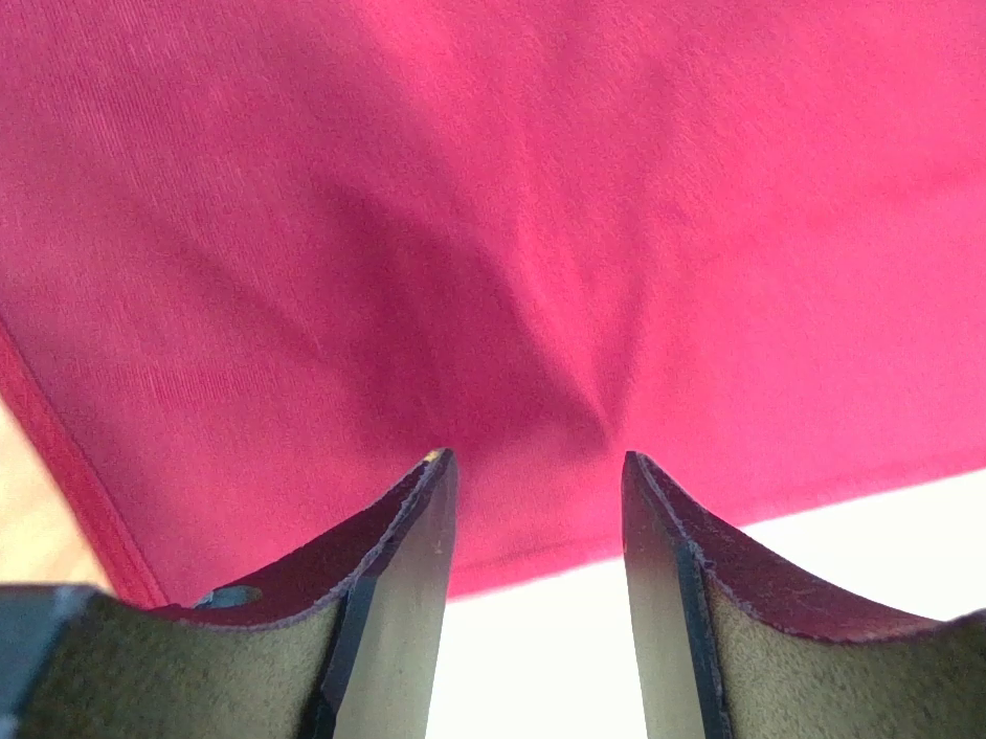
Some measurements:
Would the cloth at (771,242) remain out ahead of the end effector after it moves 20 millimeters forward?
yes
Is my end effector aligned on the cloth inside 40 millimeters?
no
